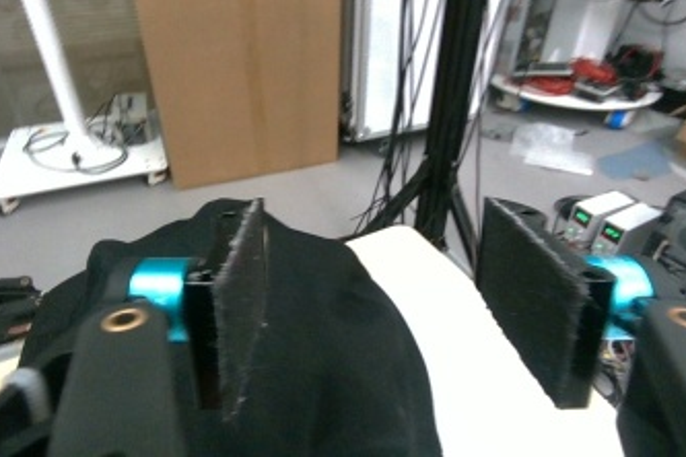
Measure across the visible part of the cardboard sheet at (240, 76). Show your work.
Actual span ≈ 74.1 cm
Opposite edges: (149, 76), (338, 76)
Span in the image = 338 - 149 = 189 px
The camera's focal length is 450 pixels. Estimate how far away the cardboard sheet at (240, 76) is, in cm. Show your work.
Depth = focal length × actual span / span in the image = 450 × 74.1 / 189 = 176.4 cm
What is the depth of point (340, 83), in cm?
200.2
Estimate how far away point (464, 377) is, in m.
0.434
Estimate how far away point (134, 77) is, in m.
2.230
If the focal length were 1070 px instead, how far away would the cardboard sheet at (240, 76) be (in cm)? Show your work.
Depth = focal length × actual span / span in the image = 1070 × 74.1 / 189 = 419.5 cm
